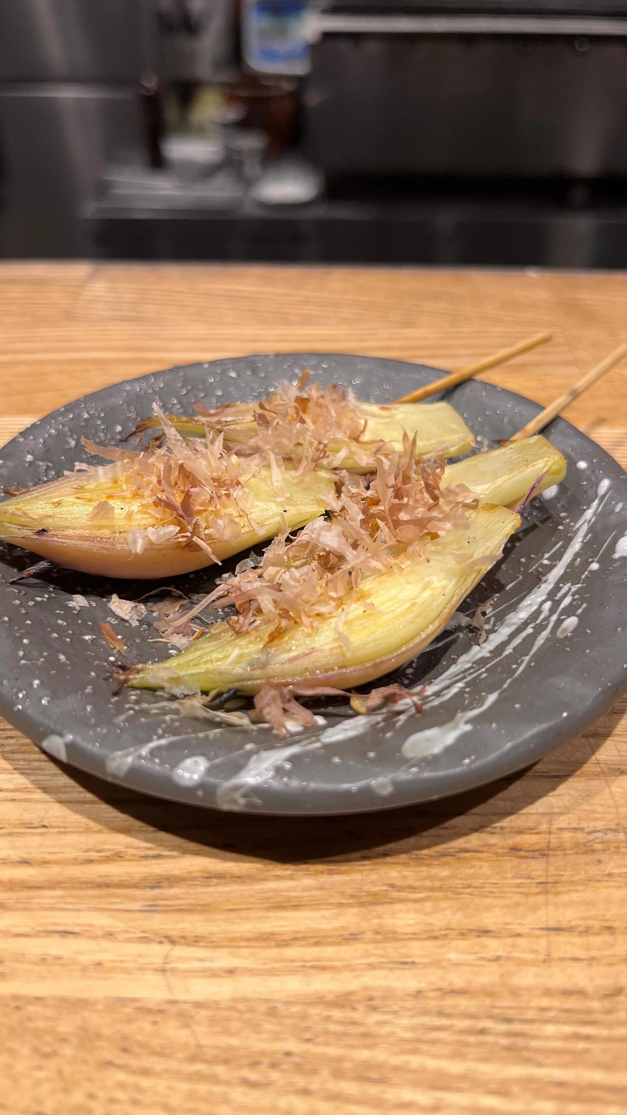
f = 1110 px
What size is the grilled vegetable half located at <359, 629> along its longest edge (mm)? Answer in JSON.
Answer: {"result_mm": 88}
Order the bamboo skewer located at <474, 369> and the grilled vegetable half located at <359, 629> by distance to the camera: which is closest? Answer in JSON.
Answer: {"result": "grilled vegetable half"}
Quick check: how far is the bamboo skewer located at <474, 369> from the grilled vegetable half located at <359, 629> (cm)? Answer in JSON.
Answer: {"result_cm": 11.6}
